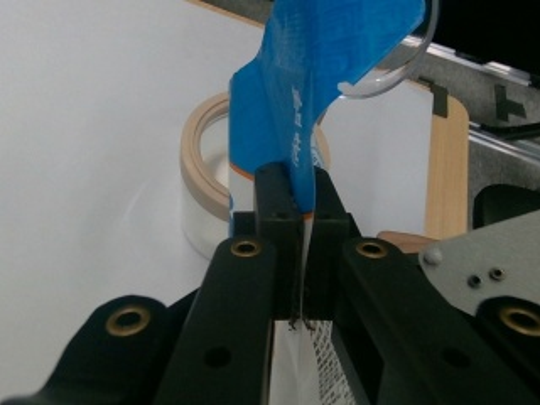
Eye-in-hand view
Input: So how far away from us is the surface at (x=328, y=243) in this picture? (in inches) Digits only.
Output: 3.4
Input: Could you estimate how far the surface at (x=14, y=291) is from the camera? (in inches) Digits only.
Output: 8.7
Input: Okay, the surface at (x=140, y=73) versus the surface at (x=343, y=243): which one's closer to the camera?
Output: surface at (x=343, y=243)
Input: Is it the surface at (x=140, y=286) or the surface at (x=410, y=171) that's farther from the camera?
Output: surface at (x=410, y=171)
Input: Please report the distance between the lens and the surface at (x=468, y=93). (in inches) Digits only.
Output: 55.0
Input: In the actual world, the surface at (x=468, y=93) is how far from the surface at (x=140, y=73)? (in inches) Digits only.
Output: 55.8
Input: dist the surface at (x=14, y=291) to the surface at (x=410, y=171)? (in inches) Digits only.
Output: 12.5
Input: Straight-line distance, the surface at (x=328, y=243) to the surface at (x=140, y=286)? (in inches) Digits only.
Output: 7.4
